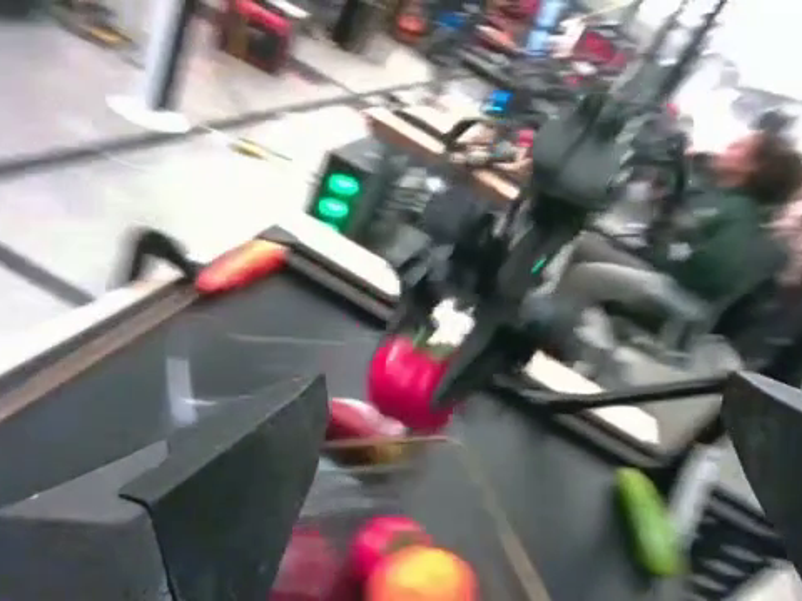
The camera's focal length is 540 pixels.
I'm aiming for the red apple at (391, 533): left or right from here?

Left

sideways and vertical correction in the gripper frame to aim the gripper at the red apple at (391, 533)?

Left 9.1 cm, down 29.1 cm

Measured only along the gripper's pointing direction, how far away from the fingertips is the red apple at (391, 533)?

Approximately 27.7 cm

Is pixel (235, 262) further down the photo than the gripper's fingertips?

No

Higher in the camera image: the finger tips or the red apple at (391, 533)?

The finger tips

